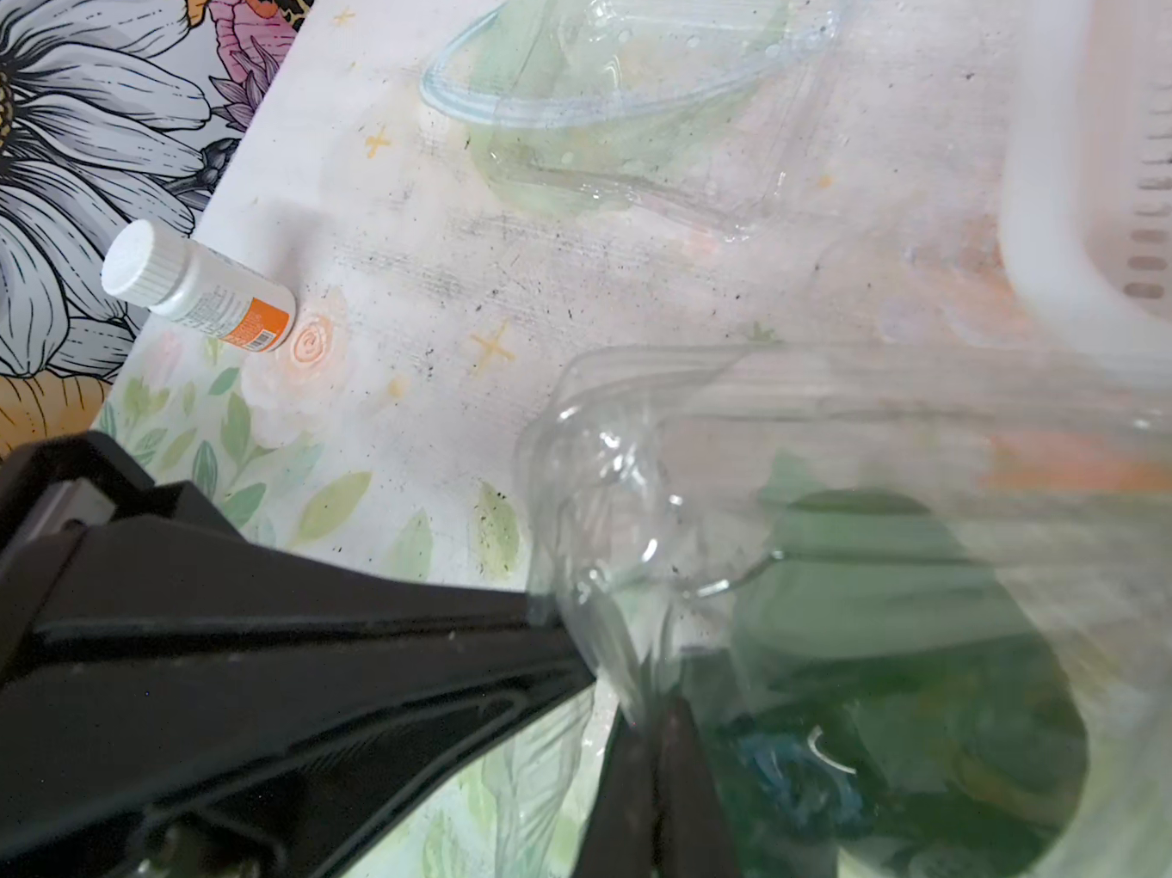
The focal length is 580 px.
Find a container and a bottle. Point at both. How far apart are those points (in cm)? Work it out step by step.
Container: pixel (639, 83), depth ≈ 30.7 cm
Bottle: pixel (169, 273), depth ≈ 29.5 cm
Difference across the image ≈ 25.8 cm
Depth difference = 30.7 - 29.5 = 1.2 cm
Distance = √(difference across the image² + depth difference²) = √(25.8² + 1.2²) = 25.8 cm
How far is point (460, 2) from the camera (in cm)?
38.0
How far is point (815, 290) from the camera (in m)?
0.242
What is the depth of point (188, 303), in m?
0.306
